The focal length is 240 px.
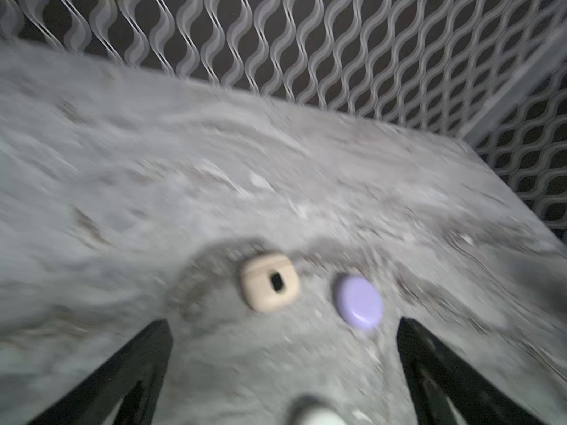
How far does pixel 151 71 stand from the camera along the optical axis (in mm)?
394

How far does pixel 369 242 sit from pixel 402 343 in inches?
9.28

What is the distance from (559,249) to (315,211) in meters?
0.54

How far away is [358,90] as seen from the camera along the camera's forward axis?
0.54 meters

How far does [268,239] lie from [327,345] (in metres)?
0.12

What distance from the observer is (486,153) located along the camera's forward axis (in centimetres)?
68.5

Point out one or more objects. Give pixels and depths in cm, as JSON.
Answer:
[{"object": "beige case", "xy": [269, 282], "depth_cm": 22.1}]

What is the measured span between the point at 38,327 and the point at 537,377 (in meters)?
0.49

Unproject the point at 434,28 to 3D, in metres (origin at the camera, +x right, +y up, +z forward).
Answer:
(0.312, 0.355, 0.467)

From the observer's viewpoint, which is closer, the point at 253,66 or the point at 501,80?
the point at 253,66

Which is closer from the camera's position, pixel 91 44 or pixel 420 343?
pixel 420 343

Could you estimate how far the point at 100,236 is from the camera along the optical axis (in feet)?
0.72

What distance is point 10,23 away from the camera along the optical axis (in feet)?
1.14

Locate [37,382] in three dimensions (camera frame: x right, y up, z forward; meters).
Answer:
(-0.156, -0.101, 0.159)

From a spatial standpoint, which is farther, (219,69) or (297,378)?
(219,69)

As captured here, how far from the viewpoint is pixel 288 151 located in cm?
38.1

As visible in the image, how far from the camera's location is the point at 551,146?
55.4 cm

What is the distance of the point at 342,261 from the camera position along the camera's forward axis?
290 mm
